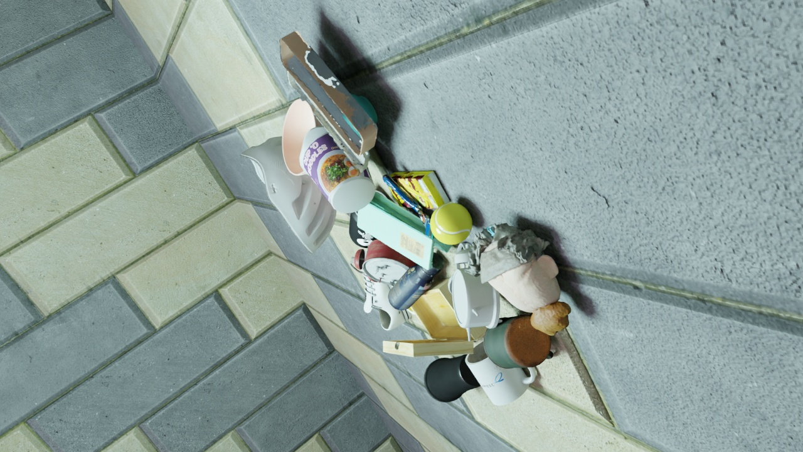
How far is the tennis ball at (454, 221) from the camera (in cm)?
89.3
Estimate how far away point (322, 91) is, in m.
0.92
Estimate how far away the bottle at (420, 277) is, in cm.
114.1
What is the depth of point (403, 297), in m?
1.41
